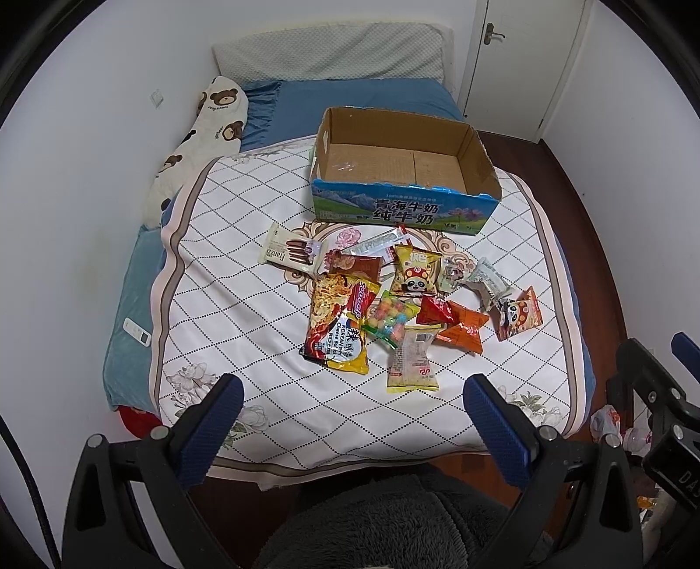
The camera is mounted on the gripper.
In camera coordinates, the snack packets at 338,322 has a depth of 41 centimeters.
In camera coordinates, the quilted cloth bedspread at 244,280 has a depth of 42 centimeters.
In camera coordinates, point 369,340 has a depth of 41 centimeters.
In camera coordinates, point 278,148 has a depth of 54 centimeters.
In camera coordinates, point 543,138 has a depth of 172 centimeters.
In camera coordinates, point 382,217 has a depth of 44 centimeters.
